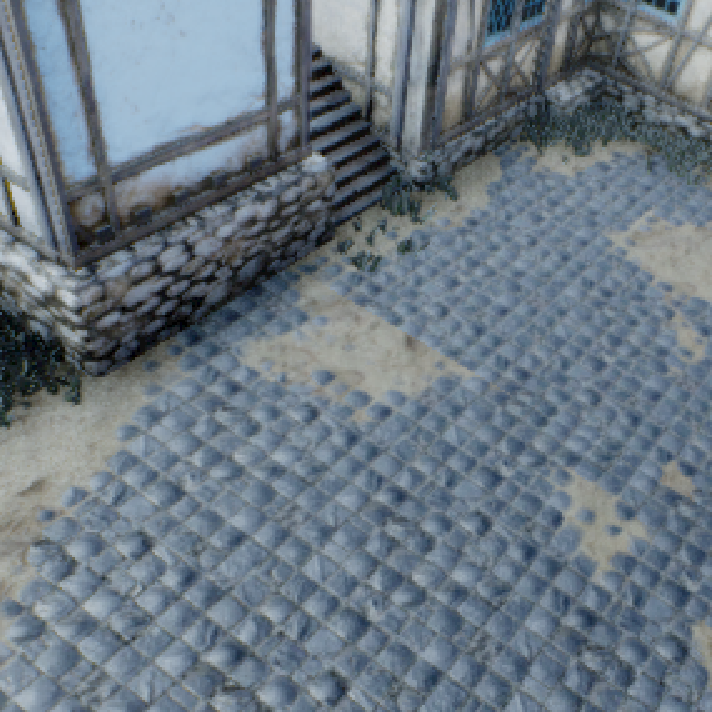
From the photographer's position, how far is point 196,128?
26.2 feet

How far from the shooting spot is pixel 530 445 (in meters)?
7.69

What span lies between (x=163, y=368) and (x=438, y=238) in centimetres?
385

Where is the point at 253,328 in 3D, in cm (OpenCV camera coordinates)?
(-100, -23, 873)

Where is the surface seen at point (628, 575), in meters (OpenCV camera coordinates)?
(2.40, 1.93, 6.58)

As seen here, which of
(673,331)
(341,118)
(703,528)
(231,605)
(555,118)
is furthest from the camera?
(555,118)

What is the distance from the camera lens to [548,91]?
12660 millimetres

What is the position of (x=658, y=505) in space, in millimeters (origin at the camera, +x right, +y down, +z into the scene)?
(2895, 1425, 7189)

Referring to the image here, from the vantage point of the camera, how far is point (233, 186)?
8623 mm

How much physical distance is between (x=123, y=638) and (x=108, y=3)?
470 cm

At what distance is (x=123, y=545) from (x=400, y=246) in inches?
193

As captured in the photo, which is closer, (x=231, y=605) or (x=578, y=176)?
(x=231, y=605)

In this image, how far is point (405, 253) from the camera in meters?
9.92

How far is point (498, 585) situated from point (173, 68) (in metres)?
5.13

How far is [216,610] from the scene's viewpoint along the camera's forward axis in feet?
20.4

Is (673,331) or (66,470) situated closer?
(66,470)

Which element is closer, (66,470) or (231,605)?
(231,605)

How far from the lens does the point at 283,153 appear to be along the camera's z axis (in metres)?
9.07

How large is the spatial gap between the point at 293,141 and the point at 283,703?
19.2 feet

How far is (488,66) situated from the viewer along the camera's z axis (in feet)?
36.6

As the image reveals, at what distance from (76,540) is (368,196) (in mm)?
5798

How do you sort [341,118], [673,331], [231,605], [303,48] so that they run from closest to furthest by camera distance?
[231,605] → [303,48] → [673,331] → [341,118]

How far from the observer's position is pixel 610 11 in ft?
42.2
